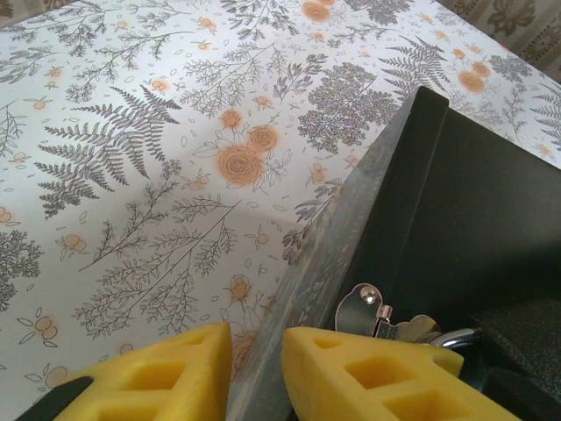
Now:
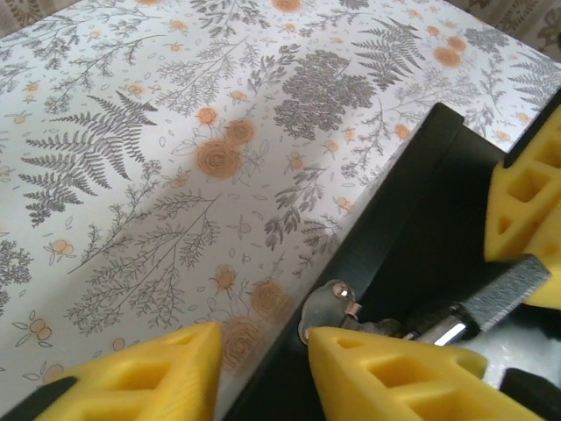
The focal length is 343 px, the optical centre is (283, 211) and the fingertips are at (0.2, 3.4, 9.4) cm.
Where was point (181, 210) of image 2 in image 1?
[198, 214]
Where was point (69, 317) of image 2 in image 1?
[77, 318]
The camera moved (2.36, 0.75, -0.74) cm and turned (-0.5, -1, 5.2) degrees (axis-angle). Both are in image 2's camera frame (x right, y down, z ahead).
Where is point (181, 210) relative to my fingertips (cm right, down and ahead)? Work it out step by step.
Match in image 1: (198, 214)
Lens distortion: small
With the camera's turn undone = (198, 214) rotated by (0.5, 1, -5.2) degrees = (205, 218)
Shift in x = 205 - 181 = 24 px
Pixels from centre = 205 - 283 = -78 px
Depth = (focal length * move right - pixels from centre * move ahead) / shift = (343 * 2.36 - (-78) * (-0.74)) / 24 = (809.48 - 57.72) / 24 = 751.76 / 24 = 31.3 cm
Right of the camera = (x - centre x) * depth / focal length = (181 - 283) * 31.3 / 343 = -9.3 cm
Down from the camera = (y - centre y) * depth / focal length = (210 - 211) * 31.3 / 343 = -0.1 cm
Offset = (right, down, depth) - fingertips = (-9.3, -0.1, 31.3) - (0.2, 3.4, 9.4) = (-9.5, -3.5, 21.9) cm
Between the fingers? no
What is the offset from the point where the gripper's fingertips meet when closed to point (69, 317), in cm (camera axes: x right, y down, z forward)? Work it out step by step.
Match in image 1: (77, 318)
Lens distortion: small
With the camera's turn undone = (77, 318) rotated by (0.5, 1, -5.2) degrees = (96, 331)
Shift in x = 96 - 69 = 27 px
Pixels from centre = 96 - 283 = -187 px
Depth = (focal length * move right - pixels from centre * move ahead) / shift = (343 * 2.36 - (-187) * (-0.74)) / 27 = (809.48 - 138.38) / 27 = 671.1 / 27 = 24.9 cm
Right of the camera ~ -15.8 cm
Down from the camera ~ 7.9 cm
Offset = (right, down, depth) - fingertips = (-15.8, 7.9, 24.9) - (0.2, 3.4, 9.4) = (-16.0, 4.5, 15.5) cm
Between the fingers? no
